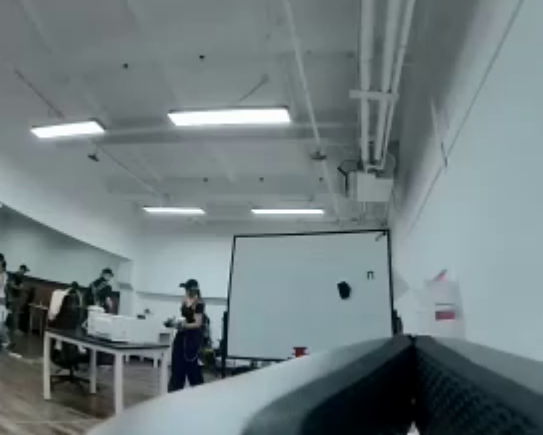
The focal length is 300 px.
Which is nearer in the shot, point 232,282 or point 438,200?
point 438,200

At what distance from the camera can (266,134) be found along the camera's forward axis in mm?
4060

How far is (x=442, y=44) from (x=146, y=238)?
626.9 cm

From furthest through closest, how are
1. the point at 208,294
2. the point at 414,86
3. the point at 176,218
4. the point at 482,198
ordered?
the point at 176,218 → the point at 208,294 → the point at 414,86 → the point at 482,198

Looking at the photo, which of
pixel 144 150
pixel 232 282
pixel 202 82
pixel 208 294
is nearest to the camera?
pixel 232 282

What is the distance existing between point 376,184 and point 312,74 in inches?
64.24

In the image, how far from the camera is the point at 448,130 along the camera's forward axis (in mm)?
1671

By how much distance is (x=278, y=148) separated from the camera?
4.516 m

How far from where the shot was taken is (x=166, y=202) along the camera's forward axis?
6061 mm

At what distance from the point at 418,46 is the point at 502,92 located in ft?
5.664

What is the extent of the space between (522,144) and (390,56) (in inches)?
48.86

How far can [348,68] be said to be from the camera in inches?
114.80

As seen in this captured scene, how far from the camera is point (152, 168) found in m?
5.658

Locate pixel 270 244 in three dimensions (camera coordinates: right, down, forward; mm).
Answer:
(-11, 197, 2316)

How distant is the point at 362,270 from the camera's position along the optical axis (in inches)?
77.81

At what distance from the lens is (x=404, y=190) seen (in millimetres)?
3483

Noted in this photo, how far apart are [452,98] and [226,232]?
497.1cm

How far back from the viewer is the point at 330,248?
2.118 m

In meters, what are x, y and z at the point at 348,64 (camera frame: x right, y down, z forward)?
(0.696, -1.598, 2.876)

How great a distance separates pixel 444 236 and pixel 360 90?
4.156 ft

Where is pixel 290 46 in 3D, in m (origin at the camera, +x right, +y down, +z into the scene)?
(0.083, -1.687, 2.845)

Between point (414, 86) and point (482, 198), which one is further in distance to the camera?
point (414, 86)

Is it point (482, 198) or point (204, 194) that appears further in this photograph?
point (204, 194)
